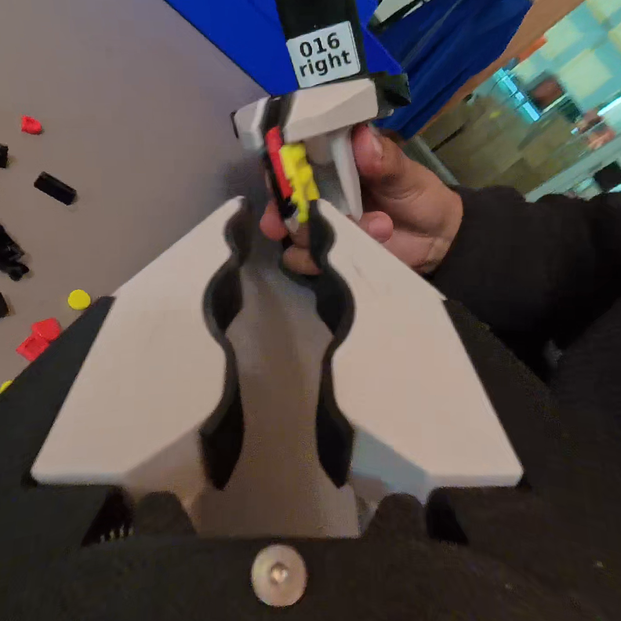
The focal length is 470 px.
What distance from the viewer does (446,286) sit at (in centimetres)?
33.6

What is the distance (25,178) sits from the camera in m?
0.186

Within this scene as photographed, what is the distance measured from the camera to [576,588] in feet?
0.191

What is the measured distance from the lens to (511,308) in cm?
35.4

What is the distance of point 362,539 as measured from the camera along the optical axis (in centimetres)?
5.8

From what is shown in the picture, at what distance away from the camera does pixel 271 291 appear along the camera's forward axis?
274 mm

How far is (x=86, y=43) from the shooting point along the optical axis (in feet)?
0.844

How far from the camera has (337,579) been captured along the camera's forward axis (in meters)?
0.054

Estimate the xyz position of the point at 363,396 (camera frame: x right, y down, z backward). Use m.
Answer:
(0.008, 0.013, -0.078)

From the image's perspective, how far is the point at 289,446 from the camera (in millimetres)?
229
